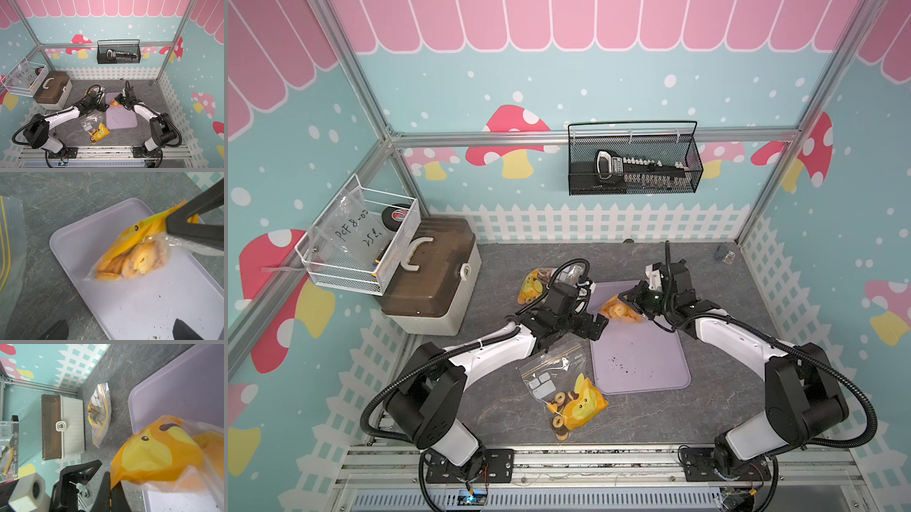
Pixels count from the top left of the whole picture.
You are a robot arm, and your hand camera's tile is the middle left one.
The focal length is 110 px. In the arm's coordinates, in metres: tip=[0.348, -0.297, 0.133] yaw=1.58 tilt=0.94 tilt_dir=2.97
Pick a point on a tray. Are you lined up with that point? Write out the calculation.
Tray: pixel (131, 305)
Going straight down, the gripper lands at: (103, 323)
Gap right in the picture: about 0.052 m
Gap up in the picture: about 0.030 m
Picture right, in the arm's axes = (cos(yaw), sin(yaw)) = (cos(1.58), sin(1.58)) = (-0.009, 1.000)
Picture up, in the arm's axes = (-sin(yaw), cos(yaw)) = (-1.000, -0.009)
Move = gap right * picture right + gap up * picture up = 0.052 * (-0.009, 1.000) + 0.030 * (-1.000, -0.009) = (-0.030, 0.052) m
Goal = tip + move = (0.348, -0.297) + (-0.030, 0.052) = (0.318, -0.245) m
Length of the move = sqrt((-0.030)^2 + 0.052^2) = 0.060 m
Lined up (within 0.02 m)? 0.060 >= 0.02, so no
